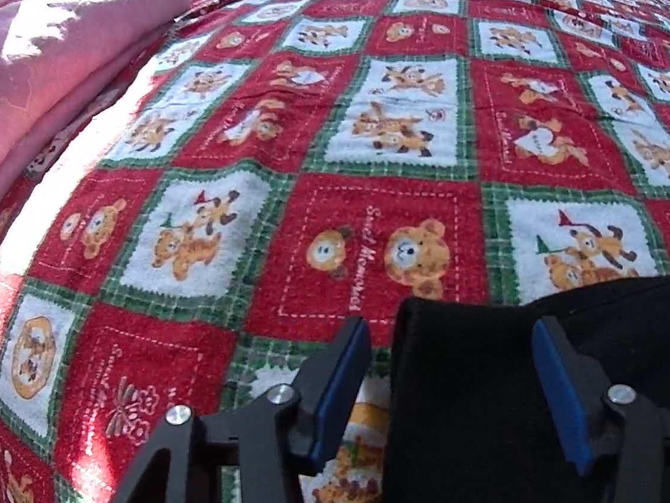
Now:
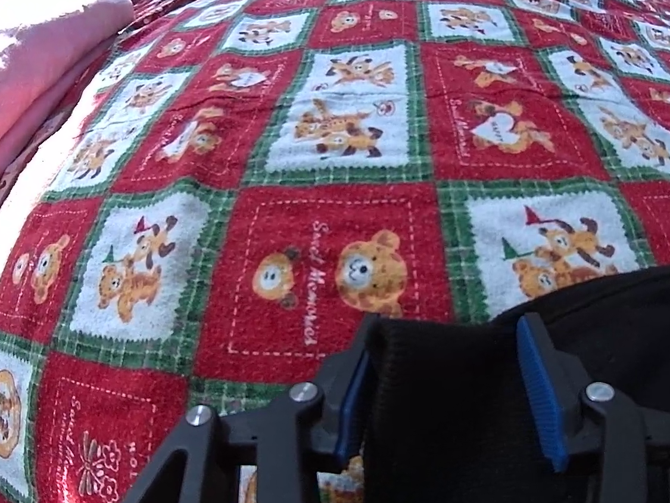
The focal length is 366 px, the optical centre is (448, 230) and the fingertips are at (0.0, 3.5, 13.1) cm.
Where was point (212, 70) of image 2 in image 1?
[273, 65]
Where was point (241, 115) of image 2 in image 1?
[301, 109]
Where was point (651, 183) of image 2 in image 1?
out of view
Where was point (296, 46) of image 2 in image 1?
[353, 51]
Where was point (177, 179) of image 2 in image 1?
[240, 160]
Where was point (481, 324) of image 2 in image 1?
[512, 306]
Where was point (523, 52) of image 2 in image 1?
[565, 74]
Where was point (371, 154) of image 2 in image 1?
[423, 154]
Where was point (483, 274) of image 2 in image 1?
[518, 264]
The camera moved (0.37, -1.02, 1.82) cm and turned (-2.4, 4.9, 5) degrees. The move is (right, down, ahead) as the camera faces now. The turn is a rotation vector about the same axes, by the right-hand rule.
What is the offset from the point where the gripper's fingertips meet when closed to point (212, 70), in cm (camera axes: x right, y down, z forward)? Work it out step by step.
Match in image 1: (273, 65)
Lens distortion: too large to triangulate
Depth by eye ~ 22.8 cm
Right of the camera ~ -19.0 cm
Down from the camera ~ -13.0 cm
Offset = (right, down, depth) - fingertips = (-19.0, -13.0, 22.8) - (0.0, 3.5, 13.1) = (-19.0, -16.5, 9.7) cm
If I closed now, would that point be between the fingertips? no
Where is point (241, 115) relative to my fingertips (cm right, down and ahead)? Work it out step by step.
Match in image 1: (301, 109)
Lens distortion: too large to triangulate
Depth by eye ~ 19.1 cm
Right of the camera ~ -12.8 cm
Down from the camera ~ -7.1 cm
Offset = (right, down, depth) - fingertips = (-12.8, -7.1, 19.1) - (0.0, 3.5, 13.1) = (-12.8, -10.6, 6.0) cm
If I closed now, would that point be between the fingertips? no
